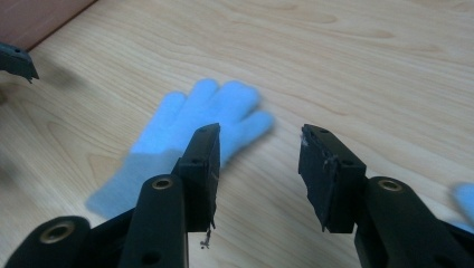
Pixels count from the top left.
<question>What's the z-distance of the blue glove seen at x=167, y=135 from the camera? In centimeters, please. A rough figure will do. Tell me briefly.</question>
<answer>Maybe 17 centimeters.</answer>
